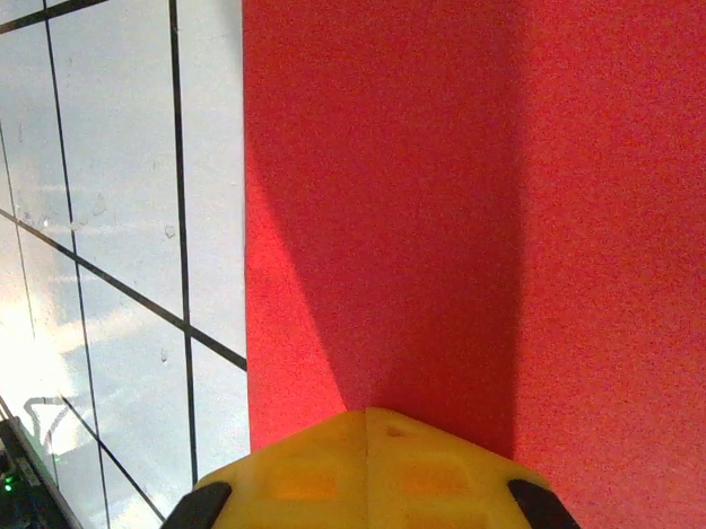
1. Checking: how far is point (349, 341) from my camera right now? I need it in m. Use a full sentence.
In camera coordinates, point (349, 341) has a depth of 0.095 meters.
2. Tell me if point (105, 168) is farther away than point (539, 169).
Yes.
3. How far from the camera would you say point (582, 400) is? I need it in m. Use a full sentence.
Point (582, 400) has a depth from the camera of 0.065 meters.
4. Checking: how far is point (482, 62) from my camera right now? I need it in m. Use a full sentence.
The camera's distance to point (482, 62) comes out to 0.066 meters.
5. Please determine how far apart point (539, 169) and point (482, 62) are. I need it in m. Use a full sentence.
A string stretched from point (539, 169) to point (482, 62) would measure 0.018 meters.
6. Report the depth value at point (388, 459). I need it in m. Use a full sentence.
Relative to the camera, point (388, 459) sits at a depth of 0.069 meters.
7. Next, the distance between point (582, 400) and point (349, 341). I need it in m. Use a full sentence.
From point (582, 400) to point (349, 341) it is 0.046 meters.
